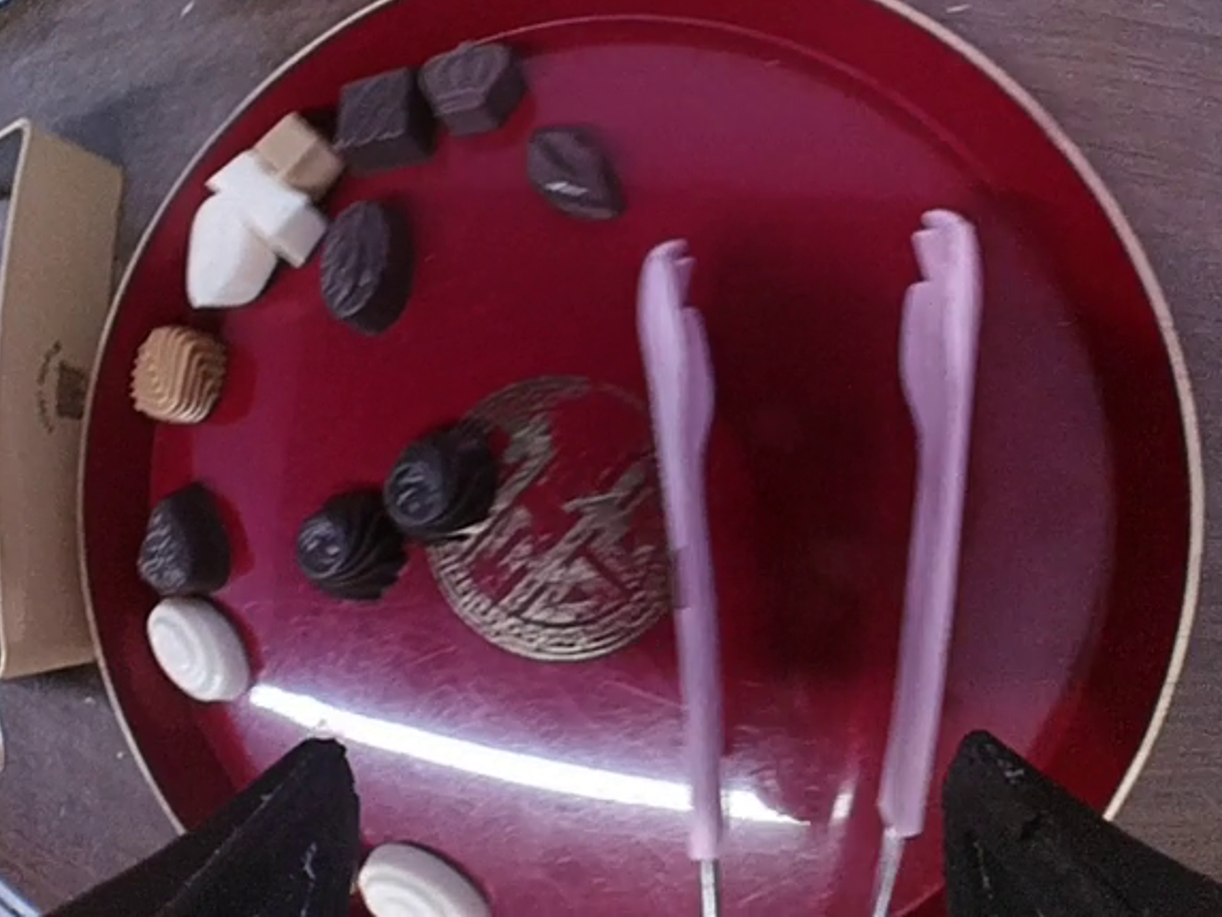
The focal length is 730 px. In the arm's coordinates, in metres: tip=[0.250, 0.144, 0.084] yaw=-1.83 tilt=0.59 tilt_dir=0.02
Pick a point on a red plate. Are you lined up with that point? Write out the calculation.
Red plate: pixel (1090, 323)
Spot straight below the gripper: (687, 703)
Gap right in the picture ≈ 0.100 m
Gap up in the picture ≈ 0.079 m
Picture right, in the arm's axes = (cos(yaw), sin(yaw)) = (cos(-1.83), sin(-1.83)) = (-0.256, -0.967)
Picture up, in the arm's axes = (-sin(yaw), cos(yaw)) = (0.967, -0.256)
Move = gap right * picture right + gap up * picture up = 0.100 * (-0.256, -0.967) + 0.079 * (0.967, -0.256) = (0.051, -0.117) m
Goal = tip + move = (0.250, 0.144) + (0.051, -0.117) = (0.301, 0.027) m
Distance to move = sqrt(0.051^2 + (-0.117)^2) = 0.128 m
Lined up (within 0.02 m)? 0.128 >= 0.02, so no
